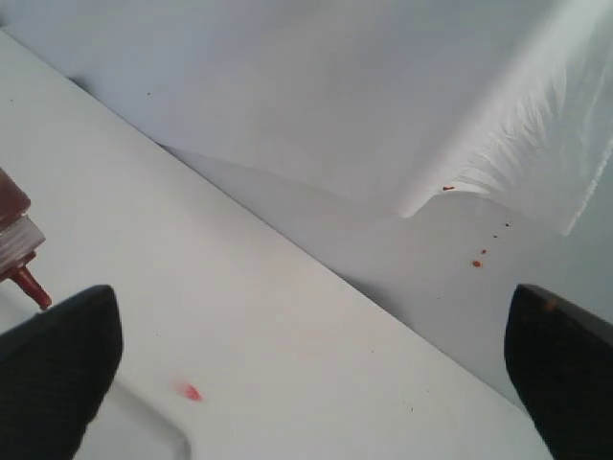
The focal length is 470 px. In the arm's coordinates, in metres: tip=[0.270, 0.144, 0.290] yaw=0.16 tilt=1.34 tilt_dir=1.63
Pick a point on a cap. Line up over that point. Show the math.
Cap: pixel (14, 241)
Spot straight below the gripper: below the image
Offset right in the image ≈ -0.120 m
Offset up in the image ≈ 0.142 m
Image right, in the arm's axes = (cos(yaw), sin(yaw)) = (cos(0.16), sin(0.16)) = (0.987, 0.159)
Image up, in the arm's axes = (-sin(yaw), cos(yaw)) = (-0.159, 0.987)
Move = offset right × image right + offset up × image up = -0.120 × (0.987, 0.159) + 0.142 × (-0.159, 0.987) = (-0.141, 0.121) m
Goal = tip + move = (0.270, 0.144) + (-0.141, 0.121) = (0.129, 0.265) m
Distance to move = √((-0.141)² + 0.121²) = 0.186 m
Lined up before moving (within 0.02 m)? 0.186 ≥ 0.02, so no
